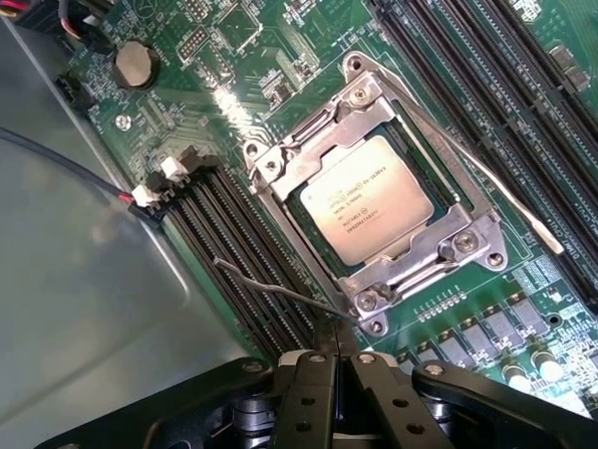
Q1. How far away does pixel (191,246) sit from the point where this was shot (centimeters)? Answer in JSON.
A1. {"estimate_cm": 19.0}

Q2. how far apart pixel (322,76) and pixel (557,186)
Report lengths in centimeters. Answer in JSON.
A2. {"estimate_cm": 9.7}

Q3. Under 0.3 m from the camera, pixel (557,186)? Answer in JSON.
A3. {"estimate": true}

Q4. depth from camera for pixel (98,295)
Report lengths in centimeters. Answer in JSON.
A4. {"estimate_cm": 14.9}

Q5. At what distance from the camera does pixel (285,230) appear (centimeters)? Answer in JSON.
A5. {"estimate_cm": 17.5}

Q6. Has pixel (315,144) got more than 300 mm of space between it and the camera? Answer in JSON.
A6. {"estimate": false}

